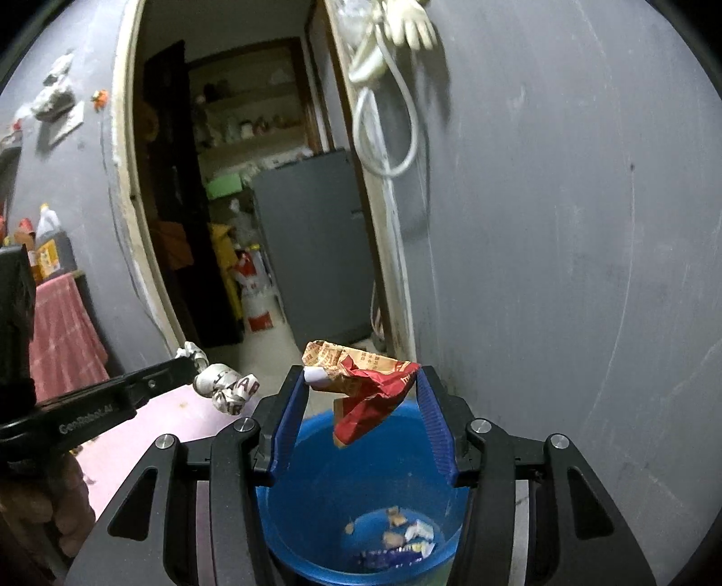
The nearer to the camera, of point 493,144 and point 497,213, is point 493,144.
Point 250,243 has a depth from the camera of 163.4 cm.
Looking through the camera, point 557,183 is about 32.3 cm away.
Of point 458,505 and point 331,296, the one nearer the lens is point 458,505.
The depth at point 286,313 is 113.8 cm.
